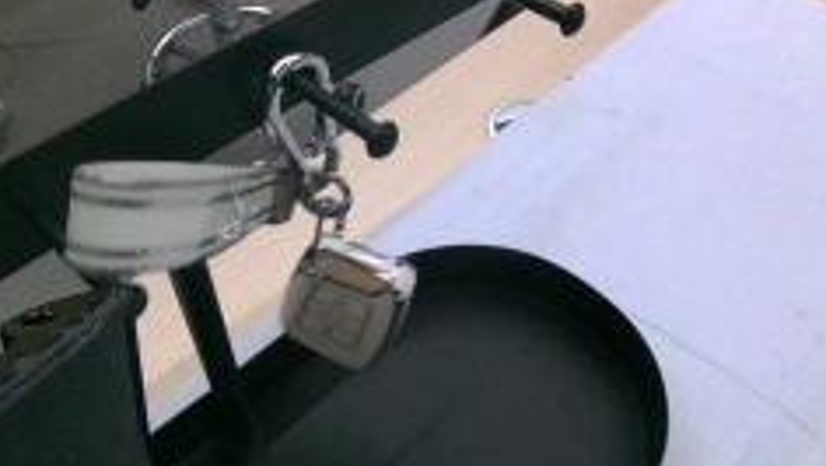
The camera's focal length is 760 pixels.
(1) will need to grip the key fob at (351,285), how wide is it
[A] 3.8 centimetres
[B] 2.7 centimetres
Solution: [A]
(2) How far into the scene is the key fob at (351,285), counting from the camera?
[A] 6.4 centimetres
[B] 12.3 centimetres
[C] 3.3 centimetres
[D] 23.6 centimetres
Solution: [D]
